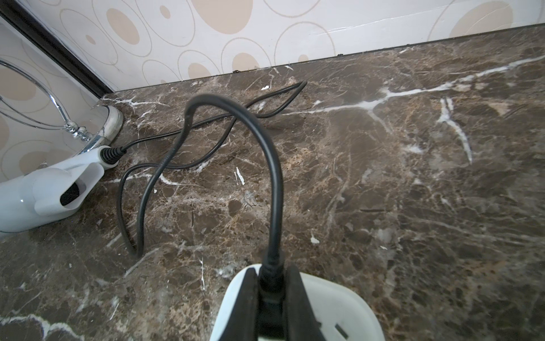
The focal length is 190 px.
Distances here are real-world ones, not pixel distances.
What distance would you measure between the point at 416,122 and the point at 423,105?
2.3 centimetres

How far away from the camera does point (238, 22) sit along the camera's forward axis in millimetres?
310

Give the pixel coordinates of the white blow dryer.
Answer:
(35, 195)

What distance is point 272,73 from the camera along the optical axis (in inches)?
11.83

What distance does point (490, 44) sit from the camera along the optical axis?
20.3 cm

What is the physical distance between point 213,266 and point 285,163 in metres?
0.115

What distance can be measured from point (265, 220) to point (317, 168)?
70 millimetres

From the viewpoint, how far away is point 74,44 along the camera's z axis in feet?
1.408

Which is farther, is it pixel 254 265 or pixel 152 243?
pixel 152 243

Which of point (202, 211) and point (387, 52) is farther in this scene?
point (387, 52)

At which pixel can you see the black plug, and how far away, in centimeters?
(269, 297), 7.5 centimeters

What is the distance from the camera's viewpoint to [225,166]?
9.05 inches

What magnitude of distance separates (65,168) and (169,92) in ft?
0.647

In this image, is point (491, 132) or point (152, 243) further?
point (152, 243)

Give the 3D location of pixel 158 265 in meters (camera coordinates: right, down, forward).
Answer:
(-0.112, 0.089, 0.189)

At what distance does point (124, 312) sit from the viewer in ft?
0.576

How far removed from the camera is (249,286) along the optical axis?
0.079m

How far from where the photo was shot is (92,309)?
0.187 meters

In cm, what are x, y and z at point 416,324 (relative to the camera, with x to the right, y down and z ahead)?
(8.8, 8.8, 11.5)
